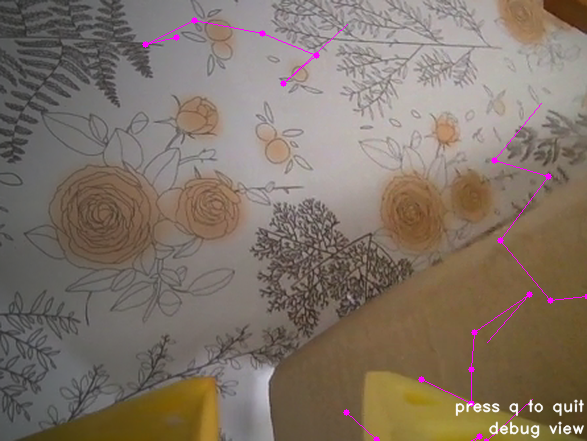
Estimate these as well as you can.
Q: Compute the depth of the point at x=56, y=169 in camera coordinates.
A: Approximately 190 millimetres.
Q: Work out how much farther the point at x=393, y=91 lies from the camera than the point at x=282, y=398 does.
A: Estimated 84 millimetres.
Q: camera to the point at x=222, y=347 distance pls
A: Roughly 205 millimetres.
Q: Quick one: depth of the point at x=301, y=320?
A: That's 222 millimetres.
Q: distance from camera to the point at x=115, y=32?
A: The point at x=115, y=32 sits about 210 millimetres away.
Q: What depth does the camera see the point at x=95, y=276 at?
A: It's roughly 189 millimetres from the lens.
